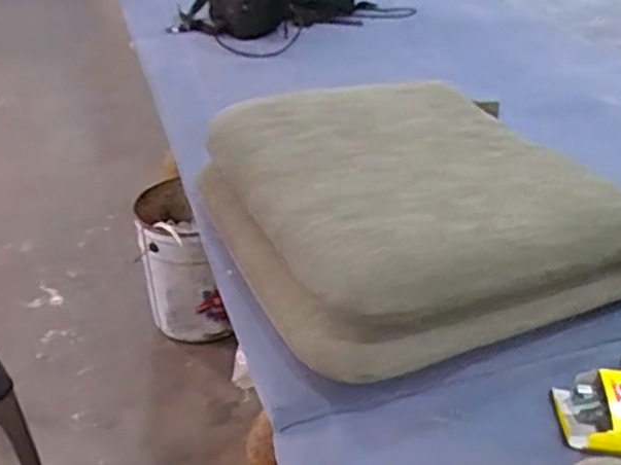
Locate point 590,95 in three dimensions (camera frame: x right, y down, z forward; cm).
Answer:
(52.0, -25.6, 121.8)

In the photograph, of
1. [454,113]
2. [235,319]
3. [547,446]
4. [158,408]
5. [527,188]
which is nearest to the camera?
[547,446]

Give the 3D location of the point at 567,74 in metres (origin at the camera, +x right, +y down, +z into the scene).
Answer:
(0.500, -0.307, 1.276)

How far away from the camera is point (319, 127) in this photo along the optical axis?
0.81 meters

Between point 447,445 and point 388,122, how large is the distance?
0.41 m

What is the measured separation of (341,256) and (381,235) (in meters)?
0.04

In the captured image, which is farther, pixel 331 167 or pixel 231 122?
pixel 231 122

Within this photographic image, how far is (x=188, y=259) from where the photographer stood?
1.63 meters

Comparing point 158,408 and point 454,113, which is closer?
point 454,113

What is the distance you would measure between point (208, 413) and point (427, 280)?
1.16 m

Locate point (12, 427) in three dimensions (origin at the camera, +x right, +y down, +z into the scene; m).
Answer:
(-0.500, 0.329, 1.162)

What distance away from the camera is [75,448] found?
158.6 cm

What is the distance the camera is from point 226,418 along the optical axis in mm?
1610

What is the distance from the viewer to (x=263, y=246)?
2.279ft

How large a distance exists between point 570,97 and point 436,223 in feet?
2.41

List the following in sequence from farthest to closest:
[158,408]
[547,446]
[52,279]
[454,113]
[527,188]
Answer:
[52,279]
[158,408]
[454,113]
[527,188]
[547,446]

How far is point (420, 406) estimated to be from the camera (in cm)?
63.5

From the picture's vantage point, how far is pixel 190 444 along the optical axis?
1551 millimetres

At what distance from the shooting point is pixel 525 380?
0.67 meters

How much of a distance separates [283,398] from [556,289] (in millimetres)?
286

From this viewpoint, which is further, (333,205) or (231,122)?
(231,122)

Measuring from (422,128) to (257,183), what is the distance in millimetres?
237

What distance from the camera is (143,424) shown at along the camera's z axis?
1619mm
